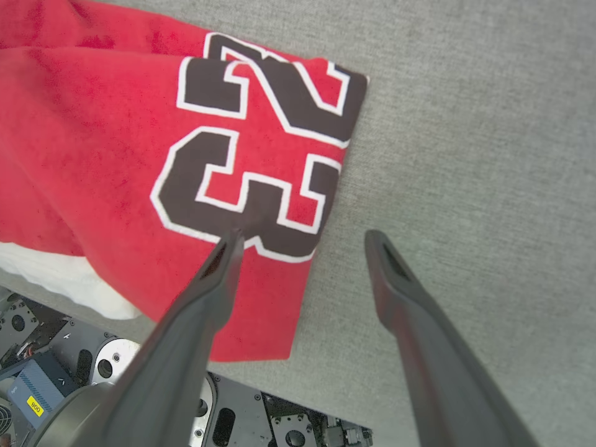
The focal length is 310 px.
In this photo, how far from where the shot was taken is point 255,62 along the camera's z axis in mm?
120

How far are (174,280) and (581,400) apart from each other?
0.21 meters

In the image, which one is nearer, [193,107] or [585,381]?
[193,107]

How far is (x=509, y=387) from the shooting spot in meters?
0.15

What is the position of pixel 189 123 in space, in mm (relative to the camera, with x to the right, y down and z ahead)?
(-44, -41, 124)

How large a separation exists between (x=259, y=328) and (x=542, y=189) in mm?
144

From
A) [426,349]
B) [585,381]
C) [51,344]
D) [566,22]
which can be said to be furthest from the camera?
[51,344]

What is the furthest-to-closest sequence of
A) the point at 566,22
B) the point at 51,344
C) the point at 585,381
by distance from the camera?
the point at 51,344 > the point at 585,381 > the point at 566,22

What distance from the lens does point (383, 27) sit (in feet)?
0.43

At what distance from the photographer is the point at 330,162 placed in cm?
12.3

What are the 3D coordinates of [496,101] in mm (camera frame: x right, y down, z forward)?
(85, -53, 128)

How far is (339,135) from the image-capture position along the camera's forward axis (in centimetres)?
12.4

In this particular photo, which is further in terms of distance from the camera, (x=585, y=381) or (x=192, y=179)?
(x=585, y=381)

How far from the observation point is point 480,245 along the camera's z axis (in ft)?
0.45

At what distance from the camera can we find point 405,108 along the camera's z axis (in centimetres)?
13.3

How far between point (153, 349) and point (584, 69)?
0.616 feet

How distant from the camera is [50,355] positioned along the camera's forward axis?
445 mm

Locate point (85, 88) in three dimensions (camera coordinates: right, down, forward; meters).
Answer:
(-0.089, -0.057, 0.124)

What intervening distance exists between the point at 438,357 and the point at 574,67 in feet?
0.46

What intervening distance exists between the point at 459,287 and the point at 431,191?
0.05 metres

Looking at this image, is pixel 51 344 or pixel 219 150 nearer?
pixel 219 150

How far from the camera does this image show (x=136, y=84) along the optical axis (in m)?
0.12

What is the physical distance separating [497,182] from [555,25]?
0.228 feet
